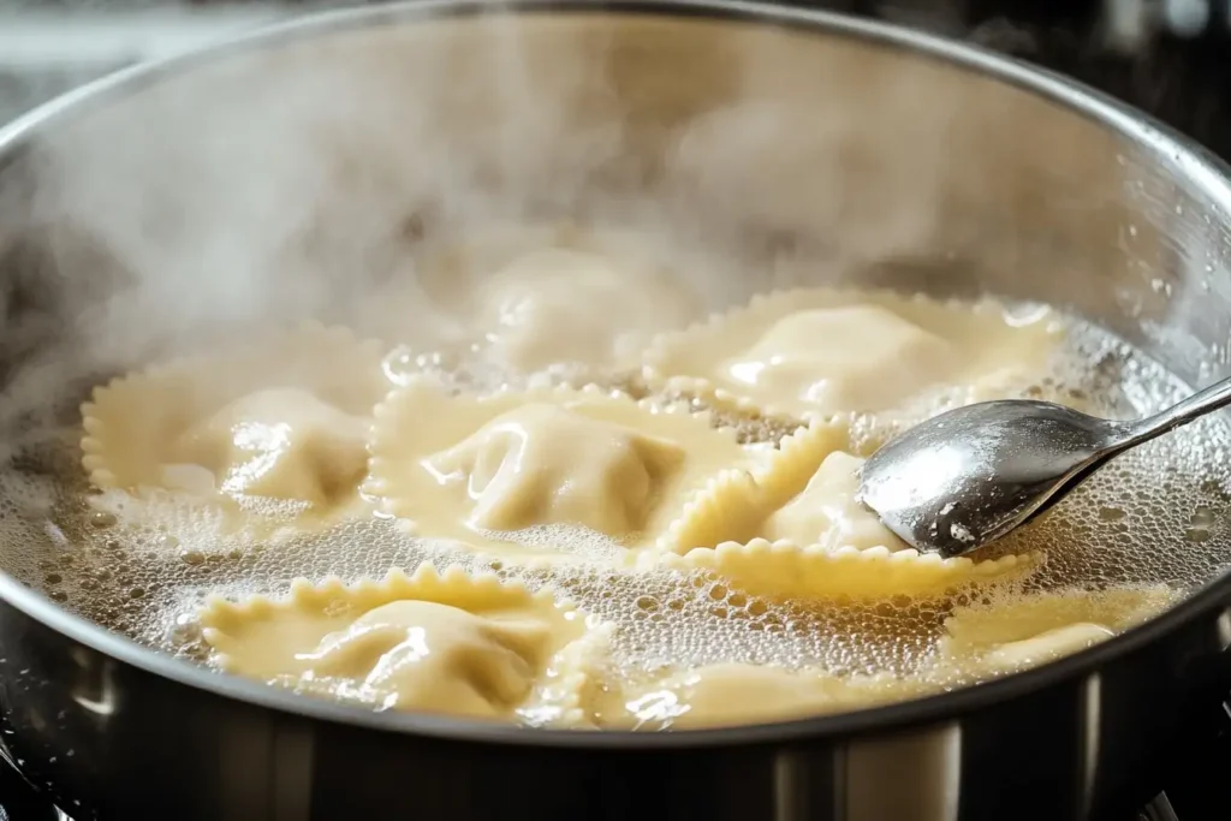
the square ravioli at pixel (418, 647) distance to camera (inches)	13
